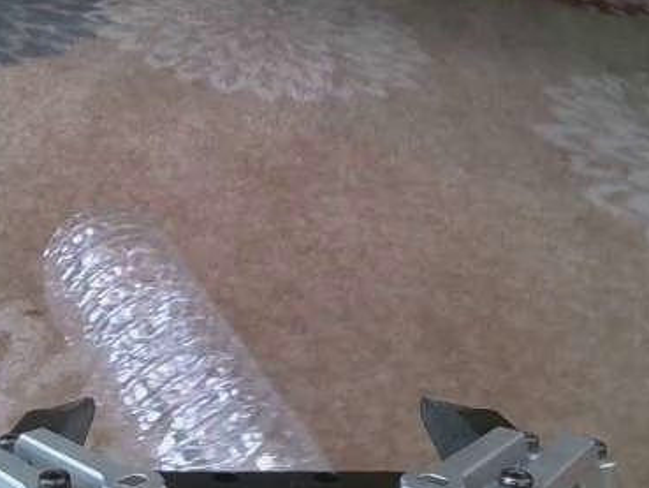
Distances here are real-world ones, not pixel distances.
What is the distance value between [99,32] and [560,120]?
0.418m

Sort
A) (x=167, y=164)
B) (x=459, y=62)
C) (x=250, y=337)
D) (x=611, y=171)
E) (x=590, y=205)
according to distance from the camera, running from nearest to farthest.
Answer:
(x=250, y=337)
(x=167, y=164)
(x=590, y=205)
(x=611, y=171)
(x=459, y=62)

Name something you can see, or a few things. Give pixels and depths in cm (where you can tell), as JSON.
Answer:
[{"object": "carpet", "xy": [375, 178], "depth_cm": 49.5}, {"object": "clear bottle", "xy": [155, 347]}]

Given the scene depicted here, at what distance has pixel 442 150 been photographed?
0.551 metres

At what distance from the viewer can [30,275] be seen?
0.342 metres

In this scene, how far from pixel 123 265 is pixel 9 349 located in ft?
0.245

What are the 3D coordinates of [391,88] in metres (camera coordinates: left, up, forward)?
(-0.057, 0.137, 0.624)

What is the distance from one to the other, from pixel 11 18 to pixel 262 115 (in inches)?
10.06

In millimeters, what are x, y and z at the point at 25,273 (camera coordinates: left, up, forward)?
(155, -15, 341)

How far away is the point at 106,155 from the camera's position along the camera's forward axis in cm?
44.4

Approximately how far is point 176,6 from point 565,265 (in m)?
0.447

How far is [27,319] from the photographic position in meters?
0.317

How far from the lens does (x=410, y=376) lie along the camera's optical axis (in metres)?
0.352

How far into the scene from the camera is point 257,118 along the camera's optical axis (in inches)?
20.74

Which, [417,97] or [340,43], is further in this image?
[340,43]

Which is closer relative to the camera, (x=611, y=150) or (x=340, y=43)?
(x=611, y=150)

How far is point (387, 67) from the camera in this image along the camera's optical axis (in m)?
0.664

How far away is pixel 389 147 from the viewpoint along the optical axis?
21.18 inches
